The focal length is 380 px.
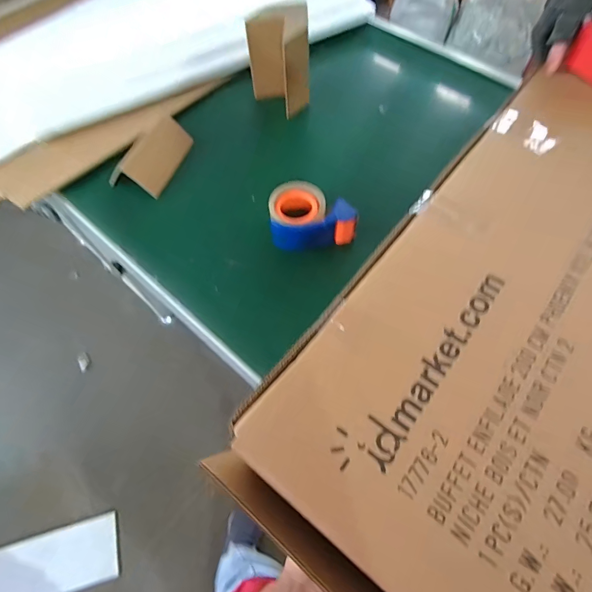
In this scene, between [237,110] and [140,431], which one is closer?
[237,110]

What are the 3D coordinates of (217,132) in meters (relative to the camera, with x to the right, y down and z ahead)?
(-0.160, -0.336, 0.788)

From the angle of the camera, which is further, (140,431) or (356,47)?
(140,431)

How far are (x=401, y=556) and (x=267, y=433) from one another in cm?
14.8

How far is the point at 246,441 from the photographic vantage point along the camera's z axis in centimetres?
35.5

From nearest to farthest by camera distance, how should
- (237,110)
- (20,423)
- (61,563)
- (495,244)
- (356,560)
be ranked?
(356,560), (495,244), (237,110), (61,563), (20,423)

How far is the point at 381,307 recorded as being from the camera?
16.19 inches

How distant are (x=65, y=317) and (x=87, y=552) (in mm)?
876

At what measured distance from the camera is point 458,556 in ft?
1.008

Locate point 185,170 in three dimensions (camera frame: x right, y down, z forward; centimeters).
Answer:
(-22.0, -24.8, 76.1)

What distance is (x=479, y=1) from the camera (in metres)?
1.500

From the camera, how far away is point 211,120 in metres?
0.788

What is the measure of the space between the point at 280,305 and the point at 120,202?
365 mm

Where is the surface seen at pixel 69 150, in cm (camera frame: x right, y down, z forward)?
(-42.3, -27.1, 71.8)

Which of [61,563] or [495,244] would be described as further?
[61,563]

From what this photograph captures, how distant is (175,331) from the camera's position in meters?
1.244

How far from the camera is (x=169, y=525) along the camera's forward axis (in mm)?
1071

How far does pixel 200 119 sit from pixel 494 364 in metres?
0.708

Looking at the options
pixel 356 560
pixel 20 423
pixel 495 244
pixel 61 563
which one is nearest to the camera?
pixel 356 560

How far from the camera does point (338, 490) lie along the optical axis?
1.098ft

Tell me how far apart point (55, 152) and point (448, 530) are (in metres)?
0.845

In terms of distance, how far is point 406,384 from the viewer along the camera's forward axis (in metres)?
0.369

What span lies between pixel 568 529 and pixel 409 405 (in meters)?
0.153
